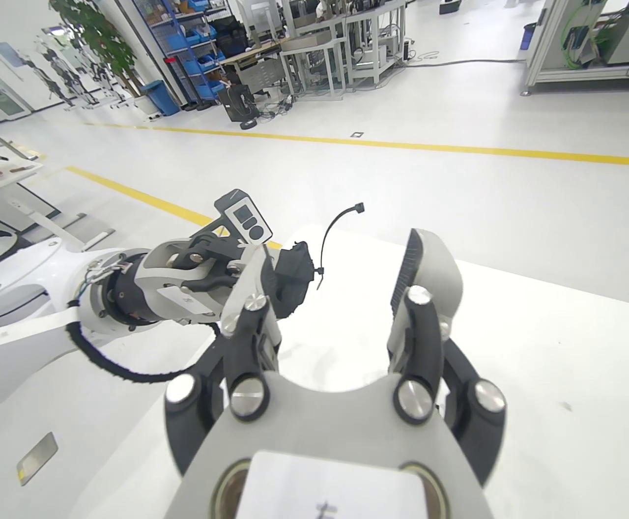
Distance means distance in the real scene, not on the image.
1. What is the direct line distance between the spot at [137, 235] and the spot at [350, 74]?
3.48 metres
2. The spot at [517, 443] or the spot at [510, 283]: which one is farther away from the camera?
The spot at [510, 283]
3. How far does the camera sit from the spot at [98, 221]?
2.15 metres
